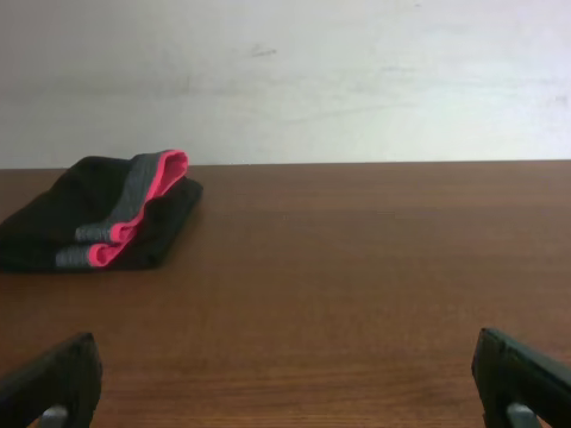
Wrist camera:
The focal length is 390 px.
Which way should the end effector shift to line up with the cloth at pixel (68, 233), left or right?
Looks like left.

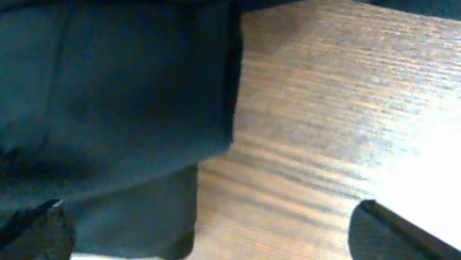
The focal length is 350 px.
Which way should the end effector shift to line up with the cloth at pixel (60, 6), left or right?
Looks like left.

